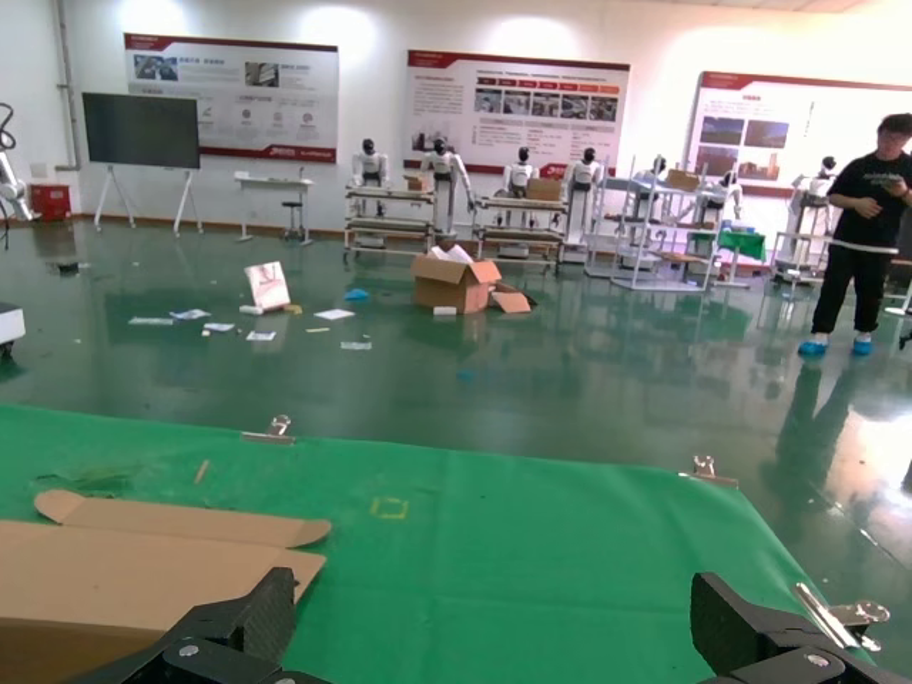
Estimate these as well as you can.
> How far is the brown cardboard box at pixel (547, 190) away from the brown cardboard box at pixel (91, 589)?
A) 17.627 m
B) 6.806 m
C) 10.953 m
B)
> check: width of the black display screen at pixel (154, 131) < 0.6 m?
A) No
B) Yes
A)
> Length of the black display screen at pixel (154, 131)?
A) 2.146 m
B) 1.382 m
B)
